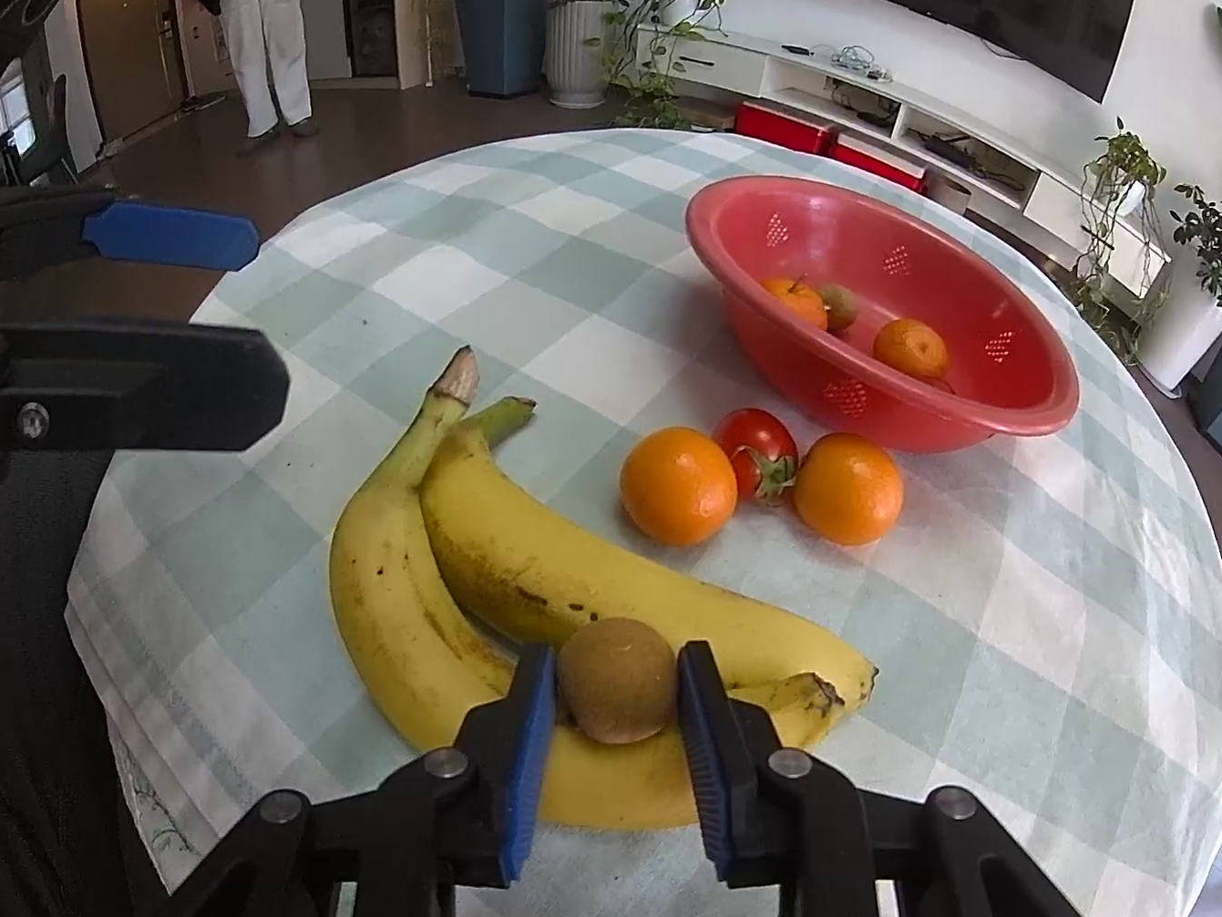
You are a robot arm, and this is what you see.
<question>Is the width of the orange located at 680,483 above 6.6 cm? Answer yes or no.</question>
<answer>No.</answer>
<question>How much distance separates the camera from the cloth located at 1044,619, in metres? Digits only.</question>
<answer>0.177</answer>
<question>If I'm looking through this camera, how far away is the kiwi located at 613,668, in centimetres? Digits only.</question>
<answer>11.2</answer>
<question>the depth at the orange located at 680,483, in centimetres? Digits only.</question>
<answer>16.8</answer>
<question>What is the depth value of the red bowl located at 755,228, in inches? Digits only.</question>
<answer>10.1</answer>
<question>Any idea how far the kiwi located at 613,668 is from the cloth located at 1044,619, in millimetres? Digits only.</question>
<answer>189</answer>
